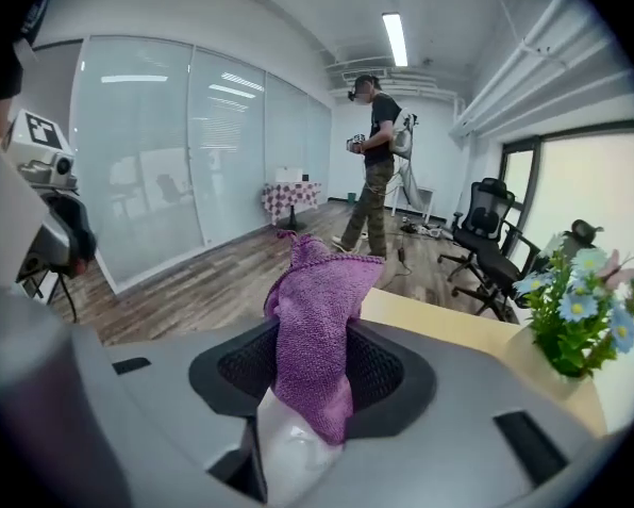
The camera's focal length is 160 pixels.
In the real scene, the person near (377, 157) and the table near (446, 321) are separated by 1.23m, point to point.
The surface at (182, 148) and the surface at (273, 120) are 1.45m apart.
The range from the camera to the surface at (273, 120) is 1.94m.
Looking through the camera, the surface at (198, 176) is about 1.40m away.
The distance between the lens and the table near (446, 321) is 0.20m.
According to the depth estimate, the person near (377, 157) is 1.06m from the camera.
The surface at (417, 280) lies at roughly 1.45m from the camera.
